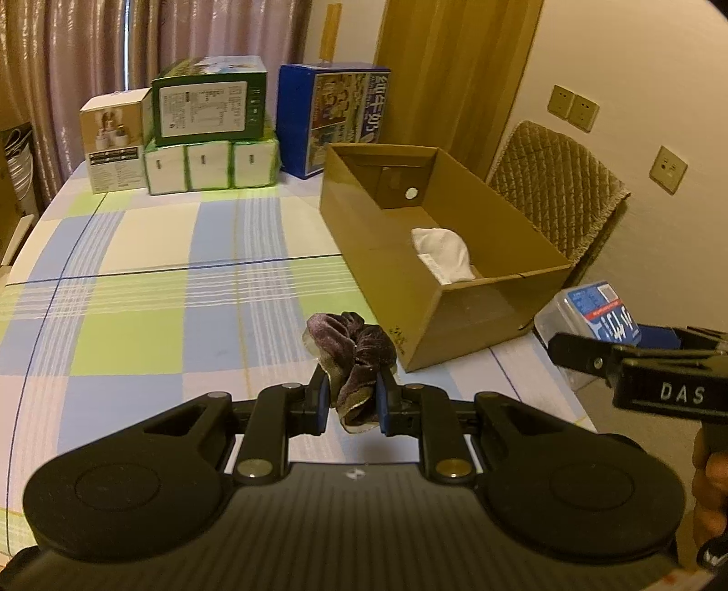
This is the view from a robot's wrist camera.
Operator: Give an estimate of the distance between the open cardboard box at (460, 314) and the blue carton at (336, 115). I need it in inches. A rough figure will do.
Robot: 20 inches
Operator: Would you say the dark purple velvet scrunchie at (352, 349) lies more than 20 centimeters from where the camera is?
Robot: nope
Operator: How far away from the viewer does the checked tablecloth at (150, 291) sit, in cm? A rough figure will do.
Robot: 40 centimeters
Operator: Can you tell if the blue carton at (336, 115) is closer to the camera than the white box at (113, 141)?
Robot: nope
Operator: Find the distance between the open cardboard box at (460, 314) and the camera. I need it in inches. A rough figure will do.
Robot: 13 inches
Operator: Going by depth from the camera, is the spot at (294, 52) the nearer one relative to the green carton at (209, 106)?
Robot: nope
